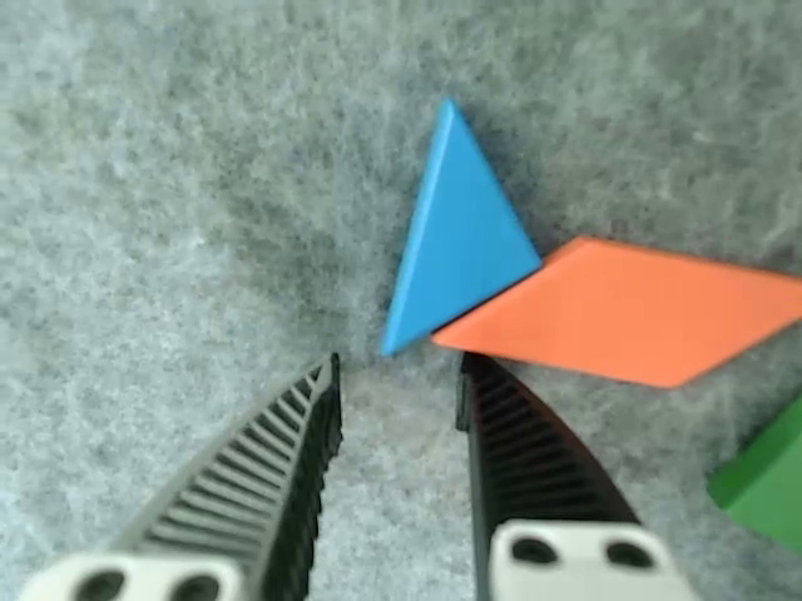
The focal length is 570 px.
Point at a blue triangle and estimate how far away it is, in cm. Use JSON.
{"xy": [463, 239], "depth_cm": 10.0}
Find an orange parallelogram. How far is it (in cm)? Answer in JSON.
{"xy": [627, 312], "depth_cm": 10.5}
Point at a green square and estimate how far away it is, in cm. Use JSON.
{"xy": [765, 476], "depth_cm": 12.2}
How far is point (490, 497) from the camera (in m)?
0.08
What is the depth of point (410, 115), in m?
0.10
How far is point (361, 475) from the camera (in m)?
0.13
